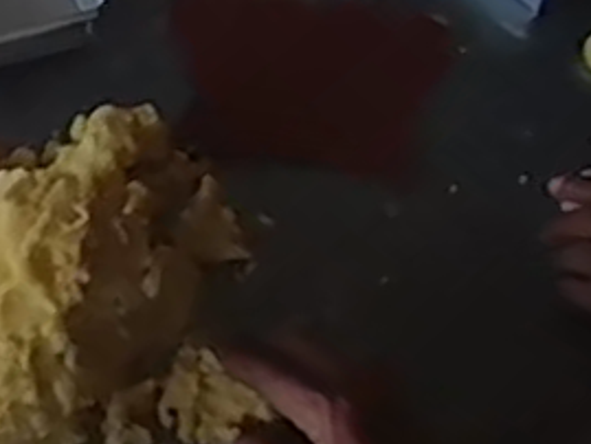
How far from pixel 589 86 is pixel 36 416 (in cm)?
40.7

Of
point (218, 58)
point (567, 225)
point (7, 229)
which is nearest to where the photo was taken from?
point (7, 229)

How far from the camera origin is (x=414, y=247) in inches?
27.80

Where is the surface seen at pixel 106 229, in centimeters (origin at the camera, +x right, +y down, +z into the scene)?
(-8.4, 0.4, 55.6)

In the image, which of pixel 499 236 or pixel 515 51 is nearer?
pixel 499 236

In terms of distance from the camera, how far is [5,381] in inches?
22.09

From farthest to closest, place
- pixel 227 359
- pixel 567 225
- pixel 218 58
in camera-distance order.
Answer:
pixel 218 58
pixel 567 225
pixel 227 359

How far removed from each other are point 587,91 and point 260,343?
0.970 feet

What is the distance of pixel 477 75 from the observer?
2.559 ft

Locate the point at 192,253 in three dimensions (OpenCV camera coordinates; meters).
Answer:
(-0.054, 0.017, 0.660)

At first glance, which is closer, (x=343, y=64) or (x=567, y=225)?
(x=567, y=225)

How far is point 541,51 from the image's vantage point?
816 millimetres

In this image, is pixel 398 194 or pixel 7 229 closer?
pixel 7 229

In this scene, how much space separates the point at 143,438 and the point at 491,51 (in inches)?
14.10

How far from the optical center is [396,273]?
0.704 metres

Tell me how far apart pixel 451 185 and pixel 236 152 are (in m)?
0.124

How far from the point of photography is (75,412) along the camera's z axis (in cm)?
59.5

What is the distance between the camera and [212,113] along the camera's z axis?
730 mm

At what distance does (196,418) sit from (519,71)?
32.5cm

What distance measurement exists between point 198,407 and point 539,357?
195mm

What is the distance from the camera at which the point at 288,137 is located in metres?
0.746

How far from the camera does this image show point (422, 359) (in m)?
0.706

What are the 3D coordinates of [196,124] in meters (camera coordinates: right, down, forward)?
(-0.057, -0.056, 0.721)
